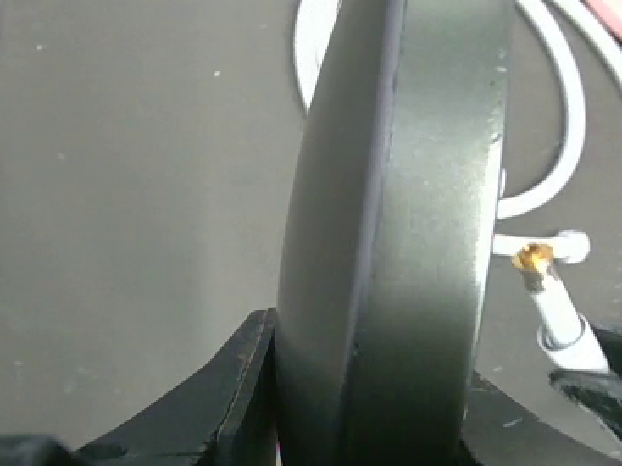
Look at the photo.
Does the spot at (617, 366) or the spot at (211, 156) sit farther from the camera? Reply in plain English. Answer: For the spot at (617, 366) versus the spot at (211, 156), the deeper object is the spot at (211, 156).
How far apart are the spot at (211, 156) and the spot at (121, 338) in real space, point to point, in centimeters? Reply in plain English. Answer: The real-world distance between the spot at (211, 156) and the spot at (121, 338) is approximately 12.2 cm.
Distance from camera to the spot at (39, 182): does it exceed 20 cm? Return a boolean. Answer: True
